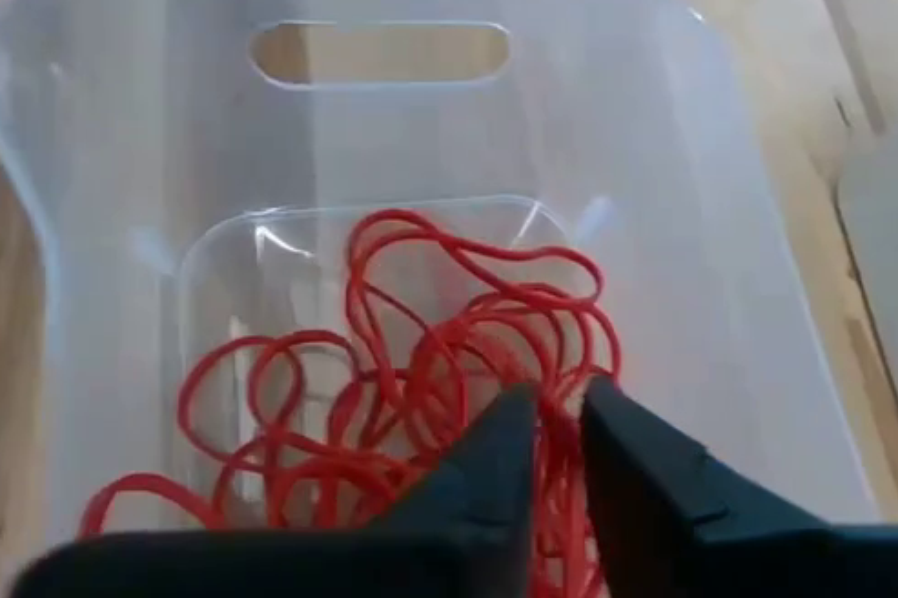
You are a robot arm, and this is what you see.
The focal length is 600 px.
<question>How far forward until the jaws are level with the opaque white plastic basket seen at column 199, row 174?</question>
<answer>0.082 m from the fingertips.</answer>
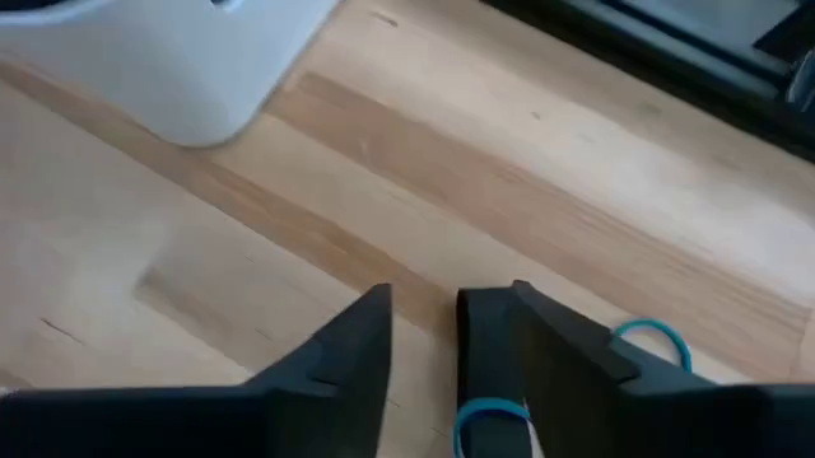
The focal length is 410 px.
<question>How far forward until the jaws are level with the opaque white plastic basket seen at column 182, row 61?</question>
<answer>0.033 m from the fingertips.</answer>
